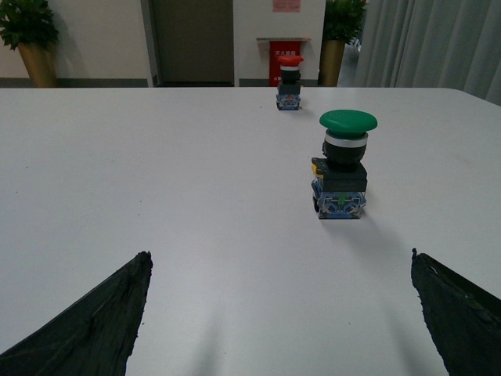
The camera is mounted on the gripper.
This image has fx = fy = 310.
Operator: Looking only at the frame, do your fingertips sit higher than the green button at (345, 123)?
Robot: no
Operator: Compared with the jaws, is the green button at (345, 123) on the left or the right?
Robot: right
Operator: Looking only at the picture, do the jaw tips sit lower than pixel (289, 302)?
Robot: no
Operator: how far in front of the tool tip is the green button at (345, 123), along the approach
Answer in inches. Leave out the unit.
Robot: 4.8
